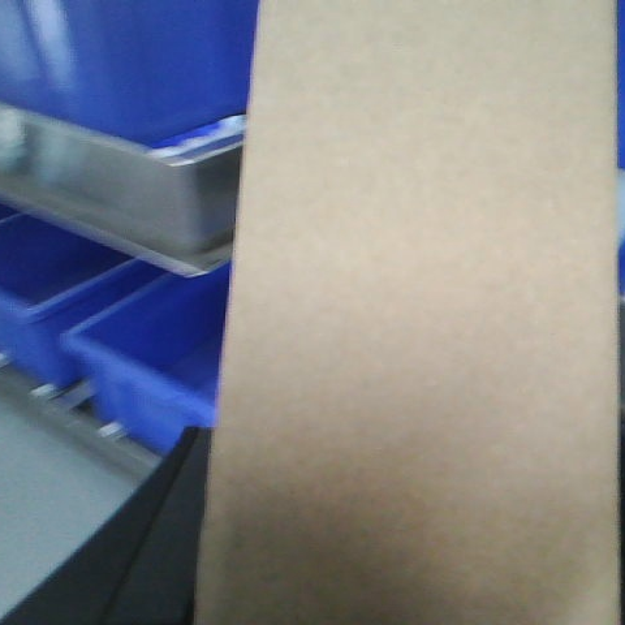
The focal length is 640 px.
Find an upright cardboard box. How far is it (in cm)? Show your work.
Position in the image: (421, 300)
Edge pixels: (228, 312), (617, 312)
Size in the image = 617 - 228 = 389 px
Physical size ≈ 5.0 cm
Distance from the camera = focal length · physical size / size in the image = 640 · 5.0 / 389 = 8.2 cm
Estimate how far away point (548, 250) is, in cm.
8.1
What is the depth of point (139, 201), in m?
0.580
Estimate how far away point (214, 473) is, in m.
0.078
